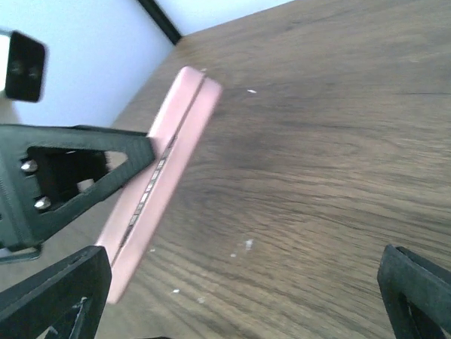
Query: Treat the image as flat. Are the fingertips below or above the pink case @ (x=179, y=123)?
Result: below
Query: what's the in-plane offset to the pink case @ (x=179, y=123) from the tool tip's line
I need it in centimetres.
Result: left by 4.0 / up by 1.4
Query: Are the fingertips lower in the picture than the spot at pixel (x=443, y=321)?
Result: no
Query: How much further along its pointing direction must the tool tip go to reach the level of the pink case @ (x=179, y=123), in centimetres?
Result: 10.0
